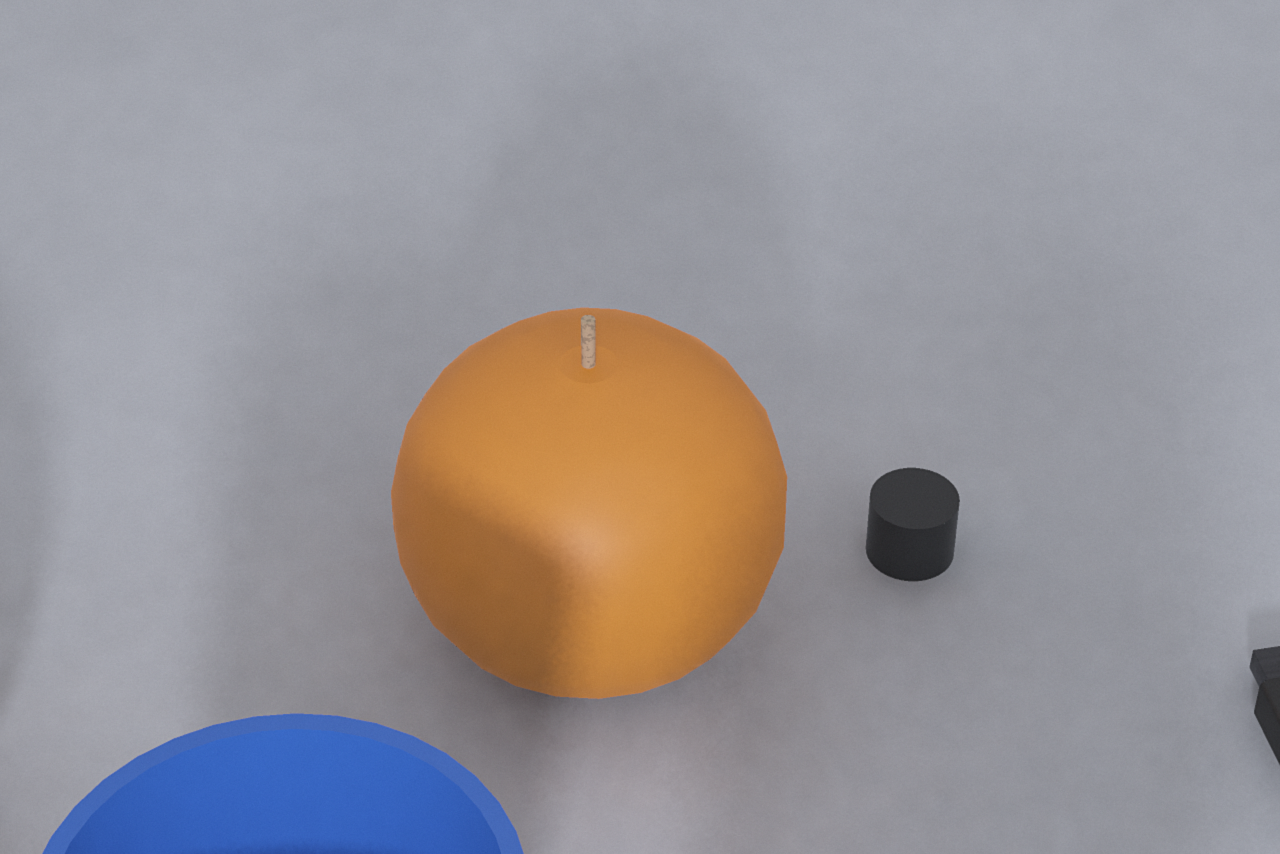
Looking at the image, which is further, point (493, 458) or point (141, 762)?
point (493, 458)

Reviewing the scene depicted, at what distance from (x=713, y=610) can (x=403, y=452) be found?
0.063 m

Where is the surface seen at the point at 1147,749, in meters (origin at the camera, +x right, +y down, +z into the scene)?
(0.093, 0.059, 0.520)

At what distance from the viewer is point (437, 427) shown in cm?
50.1

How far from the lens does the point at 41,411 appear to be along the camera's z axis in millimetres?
589

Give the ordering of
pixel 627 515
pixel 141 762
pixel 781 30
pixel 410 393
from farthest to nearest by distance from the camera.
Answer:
pixel 781 30, pixel 410 393, pixel 627 515, pixel 141 762

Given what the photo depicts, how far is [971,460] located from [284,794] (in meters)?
0.210

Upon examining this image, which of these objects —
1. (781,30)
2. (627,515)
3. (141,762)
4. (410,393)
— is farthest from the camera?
(781,30)

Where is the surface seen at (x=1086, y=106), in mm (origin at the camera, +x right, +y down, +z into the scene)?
(106, -76, 672)

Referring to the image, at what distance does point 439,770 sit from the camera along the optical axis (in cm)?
40.1

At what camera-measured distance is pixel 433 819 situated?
407 millimetres

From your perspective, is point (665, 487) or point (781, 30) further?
point (781, 30)

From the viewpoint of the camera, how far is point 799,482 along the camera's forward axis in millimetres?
574

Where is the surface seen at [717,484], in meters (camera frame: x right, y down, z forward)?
(0.014, 0.010, 0.492)

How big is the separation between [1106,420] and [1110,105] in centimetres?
11.4

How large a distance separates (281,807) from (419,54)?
1.015ft

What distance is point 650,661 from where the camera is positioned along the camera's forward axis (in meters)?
0.499

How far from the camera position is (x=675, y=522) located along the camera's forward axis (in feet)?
1.600

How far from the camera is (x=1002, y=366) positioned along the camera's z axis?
601 mm

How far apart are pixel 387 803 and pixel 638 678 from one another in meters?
0.100

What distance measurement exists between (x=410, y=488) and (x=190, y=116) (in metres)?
0.197

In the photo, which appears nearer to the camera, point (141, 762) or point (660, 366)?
point (141, 762)

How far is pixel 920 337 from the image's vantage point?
60.8 centimetres
